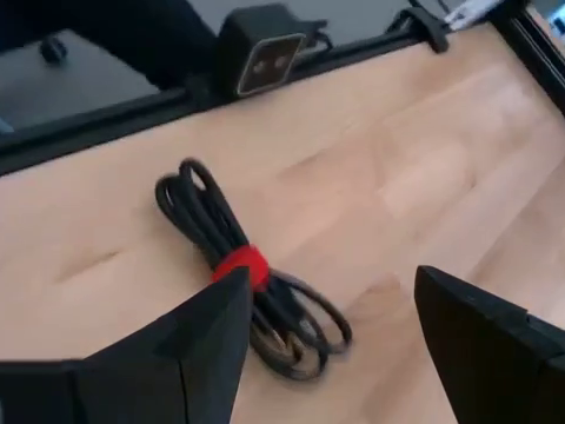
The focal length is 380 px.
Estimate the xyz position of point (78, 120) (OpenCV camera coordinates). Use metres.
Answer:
(-0.104, -0.047, 0.201)

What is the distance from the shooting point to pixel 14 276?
16.2 centimetres

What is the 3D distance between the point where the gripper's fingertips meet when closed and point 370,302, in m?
0.13

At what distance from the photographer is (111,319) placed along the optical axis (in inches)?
6.68

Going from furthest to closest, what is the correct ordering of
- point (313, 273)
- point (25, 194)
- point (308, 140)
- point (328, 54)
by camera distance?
point (328, 54) → point (308, 140) → point (313, 273) → point (25, 194)

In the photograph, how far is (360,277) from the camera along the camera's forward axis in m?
0.23

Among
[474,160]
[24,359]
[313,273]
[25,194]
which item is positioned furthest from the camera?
[474,160]

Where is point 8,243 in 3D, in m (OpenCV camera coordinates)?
(-0.115, 0.013, 0.166)

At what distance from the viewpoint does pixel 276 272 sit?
0.20 meters

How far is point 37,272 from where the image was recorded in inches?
6.52

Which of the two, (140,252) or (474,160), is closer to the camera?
(140,252)

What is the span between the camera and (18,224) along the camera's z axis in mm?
170

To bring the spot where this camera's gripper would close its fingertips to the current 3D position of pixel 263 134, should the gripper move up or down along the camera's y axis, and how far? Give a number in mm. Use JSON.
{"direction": "up", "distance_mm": 69}

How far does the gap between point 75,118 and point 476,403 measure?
21.1 cm

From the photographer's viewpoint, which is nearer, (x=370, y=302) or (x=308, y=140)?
(x=370, y=302)

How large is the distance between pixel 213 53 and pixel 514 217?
28.8cm

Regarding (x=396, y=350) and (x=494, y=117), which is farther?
(x=494, y=117)

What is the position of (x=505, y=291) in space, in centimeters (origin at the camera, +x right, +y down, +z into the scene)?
(17.4, 6.2, 28.6)

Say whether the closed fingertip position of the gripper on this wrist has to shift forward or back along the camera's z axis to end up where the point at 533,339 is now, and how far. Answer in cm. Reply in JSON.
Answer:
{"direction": "back", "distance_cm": 4.5}

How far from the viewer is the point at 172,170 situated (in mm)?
211

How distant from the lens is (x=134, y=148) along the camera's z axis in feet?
0.68

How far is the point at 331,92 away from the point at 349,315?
0.17 m

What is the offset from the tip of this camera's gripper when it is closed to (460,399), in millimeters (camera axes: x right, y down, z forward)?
(22, 22, -28)

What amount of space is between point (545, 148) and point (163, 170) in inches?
16.39

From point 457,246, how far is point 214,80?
0.21 metres

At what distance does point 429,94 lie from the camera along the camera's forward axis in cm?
35.3

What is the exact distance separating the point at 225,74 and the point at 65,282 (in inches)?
5.60
